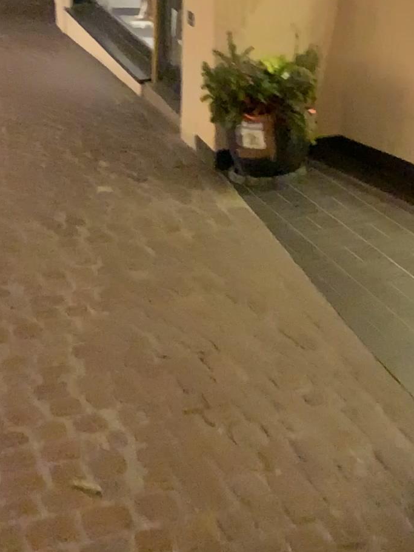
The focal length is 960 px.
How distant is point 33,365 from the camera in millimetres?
2913

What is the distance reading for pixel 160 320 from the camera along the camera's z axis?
10.5 ft

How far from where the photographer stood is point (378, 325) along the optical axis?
10.2 ft

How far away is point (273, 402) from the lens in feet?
8.79

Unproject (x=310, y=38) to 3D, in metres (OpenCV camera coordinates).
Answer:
(0.52, -1.19, 4.74)

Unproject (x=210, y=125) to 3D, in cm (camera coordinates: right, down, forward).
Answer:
(2, -73, 463)

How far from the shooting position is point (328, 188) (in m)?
4.48

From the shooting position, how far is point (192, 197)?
4.39m

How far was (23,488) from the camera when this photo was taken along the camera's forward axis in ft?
7.61

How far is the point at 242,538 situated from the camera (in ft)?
6.99

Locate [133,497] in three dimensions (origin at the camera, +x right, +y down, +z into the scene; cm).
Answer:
(-17, 51, 228)

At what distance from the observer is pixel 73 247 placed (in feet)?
12.6
